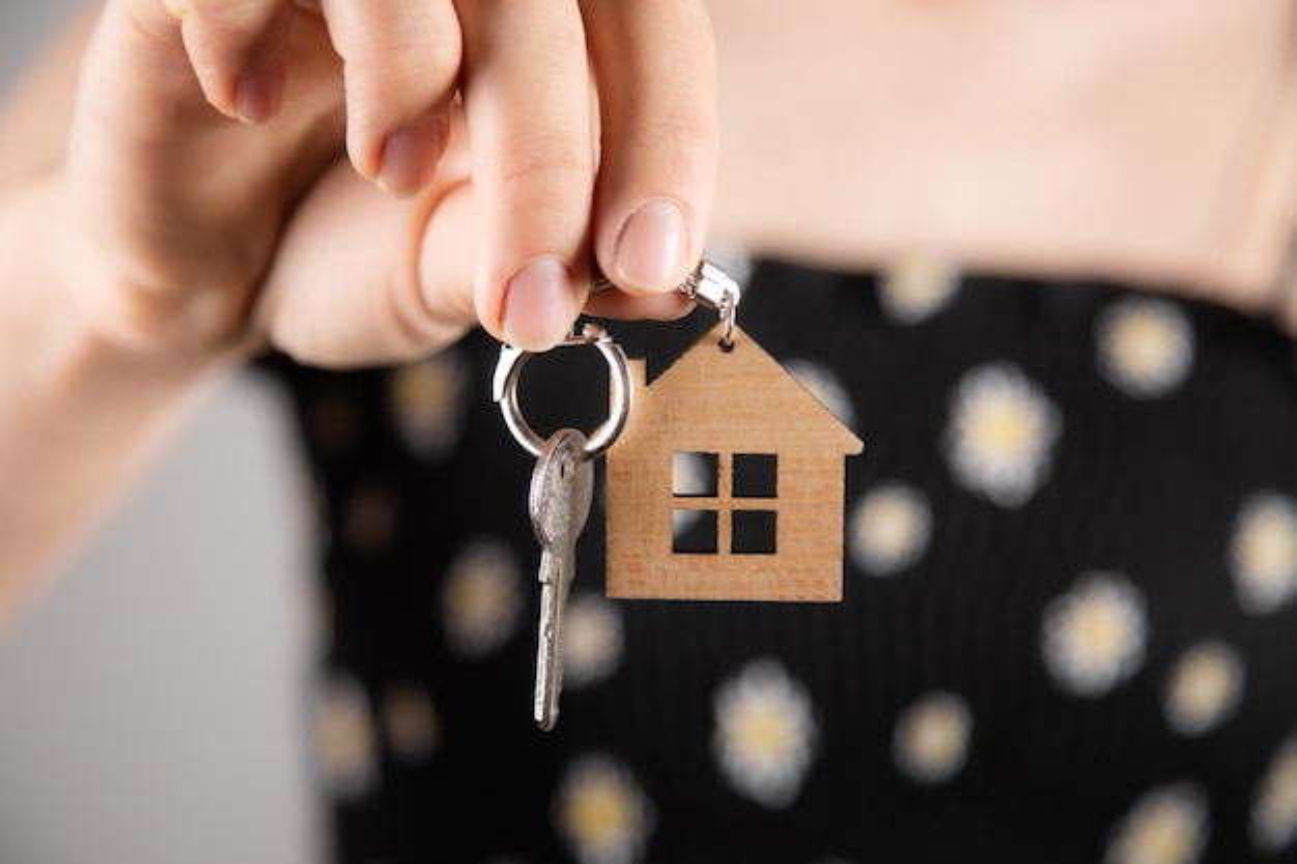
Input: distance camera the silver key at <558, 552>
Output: I'd estimate 12.6 inches.
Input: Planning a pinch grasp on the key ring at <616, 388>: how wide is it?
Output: Around 0.8 inches across.
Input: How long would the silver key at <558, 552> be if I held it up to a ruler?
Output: That's around 1.7 inches.
